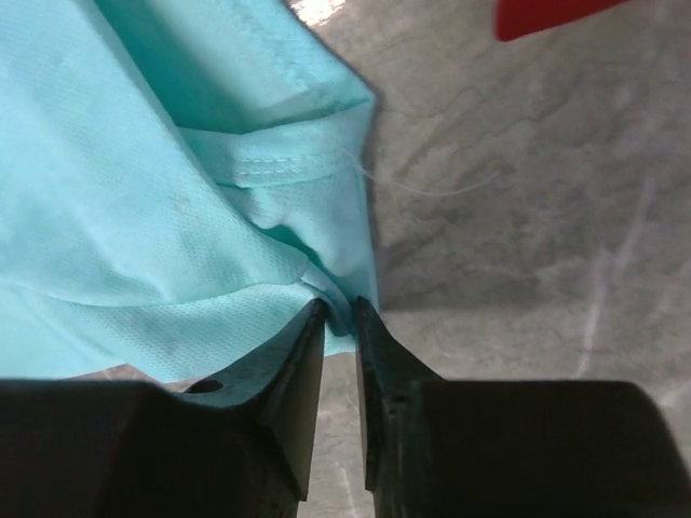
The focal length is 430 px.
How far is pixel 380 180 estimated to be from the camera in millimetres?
126

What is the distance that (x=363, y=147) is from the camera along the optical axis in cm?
12.1

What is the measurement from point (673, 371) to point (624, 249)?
0.05 metres

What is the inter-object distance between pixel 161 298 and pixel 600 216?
14.8 centimetres

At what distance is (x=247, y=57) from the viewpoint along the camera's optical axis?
0.371 feet

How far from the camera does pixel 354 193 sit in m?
0.13

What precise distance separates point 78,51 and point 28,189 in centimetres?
6.4

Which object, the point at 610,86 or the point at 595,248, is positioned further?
the point at 595,248

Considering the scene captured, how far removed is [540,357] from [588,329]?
0.064ft

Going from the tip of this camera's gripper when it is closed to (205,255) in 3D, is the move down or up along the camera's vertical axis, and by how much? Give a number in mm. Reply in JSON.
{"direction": "up", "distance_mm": 19}

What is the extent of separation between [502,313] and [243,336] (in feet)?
0.31

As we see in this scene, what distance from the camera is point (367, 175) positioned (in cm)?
12.6

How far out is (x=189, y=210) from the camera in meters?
0.14

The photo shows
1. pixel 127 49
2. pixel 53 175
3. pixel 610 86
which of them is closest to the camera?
pixel 610 86

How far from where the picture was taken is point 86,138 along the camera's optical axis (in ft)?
0.44

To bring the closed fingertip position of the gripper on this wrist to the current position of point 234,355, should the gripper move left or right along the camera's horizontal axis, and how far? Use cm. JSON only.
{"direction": "left", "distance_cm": 4.1}

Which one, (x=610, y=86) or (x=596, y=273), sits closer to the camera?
(x=610, y=86)

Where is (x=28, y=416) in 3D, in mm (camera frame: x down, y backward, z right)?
(12, -33, -25)

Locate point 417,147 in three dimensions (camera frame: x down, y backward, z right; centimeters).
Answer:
(-3.0, -11.8, 1.7)

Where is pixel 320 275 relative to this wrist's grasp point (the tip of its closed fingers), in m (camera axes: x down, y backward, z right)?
(-0.012, 0.008, -0.006)

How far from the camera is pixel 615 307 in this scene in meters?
0.13

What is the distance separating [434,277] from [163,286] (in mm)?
97

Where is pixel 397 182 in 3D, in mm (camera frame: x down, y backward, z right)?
(-22, -125, 13)

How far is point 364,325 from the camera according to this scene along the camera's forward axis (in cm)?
11.7

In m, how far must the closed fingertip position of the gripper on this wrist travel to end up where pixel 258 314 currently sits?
0.03

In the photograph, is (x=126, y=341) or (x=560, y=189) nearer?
(x=560, y=189)

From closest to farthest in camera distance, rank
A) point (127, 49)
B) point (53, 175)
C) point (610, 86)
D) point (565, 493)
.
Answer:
point (565, 493)
point (610, 86)
point (127, 49)
point (53, 175)
